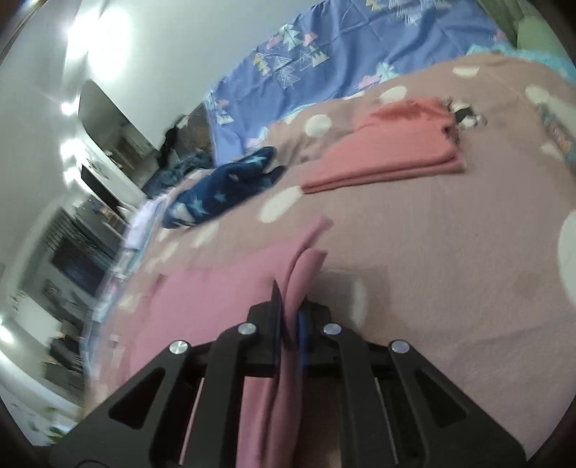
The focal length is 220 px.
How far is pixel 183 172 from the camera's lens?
1160mm

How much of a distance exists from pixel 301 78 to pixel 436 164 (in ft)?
2.693

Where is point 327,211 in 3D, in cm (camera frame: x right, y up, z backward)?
(3.9, 1.6, -21.8)

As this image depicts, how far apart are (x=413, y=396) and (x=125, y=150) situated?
446.3 centimetres

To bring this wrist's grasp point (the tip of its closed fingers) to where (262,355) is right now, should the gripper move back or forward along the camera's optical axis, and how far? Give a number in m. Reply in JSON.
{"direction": "back", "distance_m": 0.059}

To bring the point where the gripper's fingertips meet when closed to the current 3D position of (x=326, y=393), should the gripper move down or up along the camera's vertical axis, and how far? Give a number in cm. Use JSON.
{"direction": "down", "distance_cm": 5.8}

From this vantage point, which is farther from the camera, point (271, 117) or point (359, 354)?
point (271, 117)

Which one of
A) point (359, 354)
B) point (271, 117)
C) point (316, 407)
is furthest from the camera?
point (271, 117)

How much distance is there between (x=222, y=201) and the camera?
436 mm

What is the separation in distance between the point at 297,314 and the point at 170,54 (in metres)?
1.653

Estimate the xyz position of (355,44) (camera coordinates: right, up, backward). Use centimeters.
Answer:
(25.0, 68.7, -59.2)

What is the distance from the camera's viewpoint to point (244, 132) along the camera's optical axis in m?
1.014

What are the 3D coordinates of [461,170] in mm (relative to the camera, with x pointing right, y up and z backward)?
(153, 50, -148)

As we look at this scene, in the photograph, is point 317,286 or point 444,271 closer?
point 444,271

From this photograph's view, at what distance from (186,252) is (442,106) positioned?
558mm

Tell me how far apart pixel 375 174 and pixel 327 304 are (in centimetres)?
14.1

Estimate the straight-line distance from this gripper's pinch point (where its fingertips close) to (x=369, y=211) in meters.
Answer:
0.100

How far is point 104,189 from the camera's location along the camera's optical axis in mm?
2864

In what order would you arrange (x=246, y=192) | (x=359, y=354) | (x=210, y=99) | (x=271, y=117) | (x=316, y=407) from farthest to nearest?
(x=210, y=99) → (x=271, y=117) → (x=246, y=192) → (x=316, y=407) → (x=359, y=354)

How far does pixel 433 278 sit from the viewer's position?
0.107 m

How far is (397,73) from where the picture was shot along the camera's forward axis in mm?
549

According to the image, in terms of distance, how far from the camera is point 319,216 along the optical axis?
0.221 metres

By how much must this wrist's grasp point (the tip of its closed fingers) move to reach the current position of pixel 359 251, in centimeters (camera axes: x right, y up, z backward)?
(5.1, 1.8, -2.9)

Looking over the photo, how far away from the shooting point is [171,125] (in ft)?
4.719

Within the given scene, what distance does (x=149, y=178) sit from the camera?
3.096 m

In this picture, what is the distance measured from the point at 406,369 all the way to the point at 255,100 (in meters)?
1.100

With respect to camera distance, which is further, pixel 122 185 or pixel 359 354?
pixel 122 185
